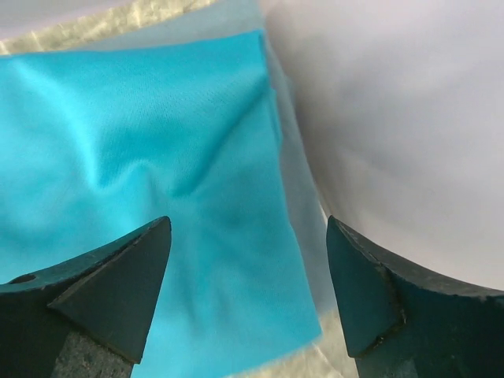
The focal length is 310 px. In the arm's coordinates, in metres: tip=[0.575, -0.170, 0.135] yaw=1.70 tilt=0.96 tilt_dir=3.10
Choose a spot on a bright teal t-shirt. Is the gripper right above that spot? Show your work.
Bright teal t-shirt: at (157, 157)
Spot straight below the gripper: (235, 222)
Error right in the picture ≈ -0.044 m
Error up in the picture ≈ 0.036 m
Picture right, in the arm's axes = (cos(yaw), sin(yaw)) = (cos(1.70), sin(1.70)) = (-0.129, 0.992)
Picture up, in the arm's axes = (-sin(yaw), cos(yaw)) = (-0.992, -0.129)
Move = error right · picture right + error up · picture up = -0.044 · (-0.129, 0.992) + 0.036 · (-0.992, -0.129) = (-0.030, -0.048) m
Target = tip + move = (0.575, -0.170) + (-0.030, -0.048) = (0.545, -0.218) m
Distance to move = √((-0.030)² + (-0.048)²) = 0.057 m
Lined up (within 0.02 m)? 0.057 ≥ 0.02, so no
